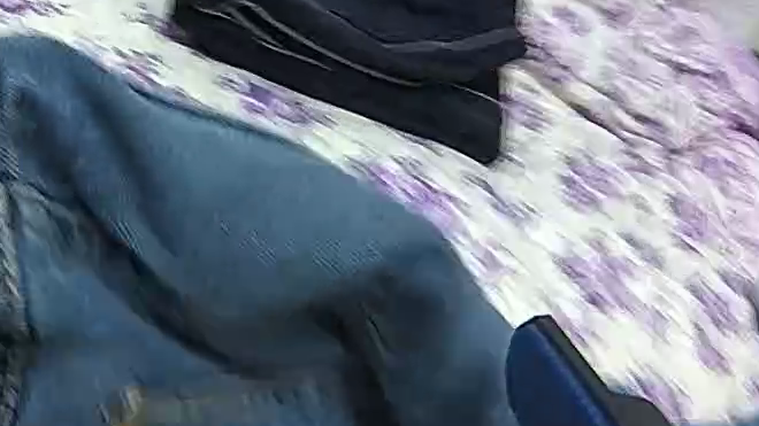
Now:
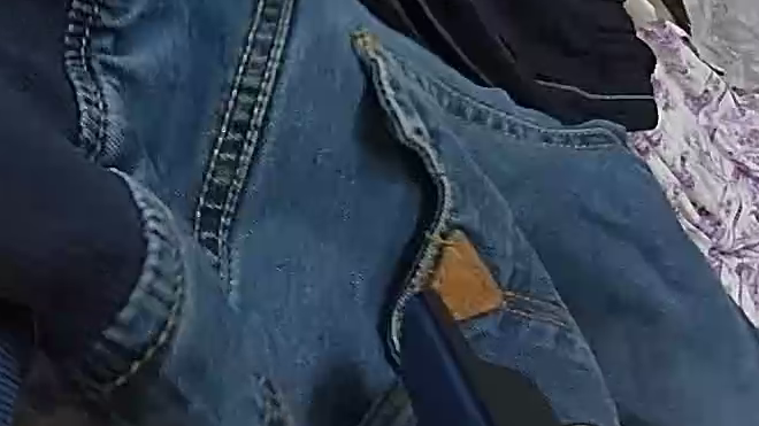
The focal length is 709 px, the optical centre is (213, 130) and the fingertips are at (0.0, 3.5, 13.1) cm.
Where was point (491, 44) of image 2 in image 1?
[334, 27]
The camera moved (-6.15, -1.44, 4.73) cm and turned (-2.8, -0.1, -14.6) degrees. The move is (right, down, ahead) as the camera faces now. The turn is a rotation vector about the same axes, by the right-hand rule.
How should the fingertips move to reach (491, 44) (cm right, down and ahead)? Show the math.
Match in image 1: (334, 27)
Lens distortion: too large to triangulate
Depth ≈ 34.5 cm
Right of the camera ≈ 14.4 cm
Down from the camera ≈ -4.5 cm
From the fingertips = (right, down, depth) - fingertips = (14.4, -4.5, 34.5) - (0.0, 3.5, 13.1) = (14.4, -8.0, 21.4) cm
Would the fingertips close on that exact spot? no
